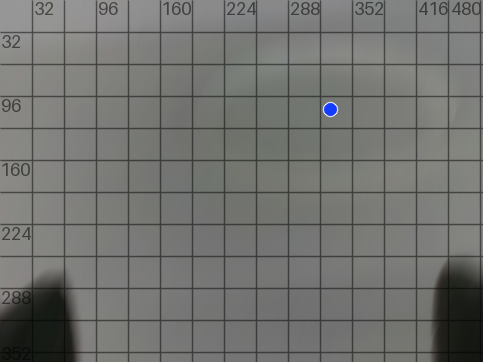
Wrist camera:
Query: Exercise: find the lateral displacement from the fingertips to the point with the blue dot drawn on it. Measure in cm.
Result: Right 6.5 cm
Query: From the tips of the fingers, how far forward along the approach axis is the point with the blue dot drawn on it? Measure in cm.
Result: 33.6 cm
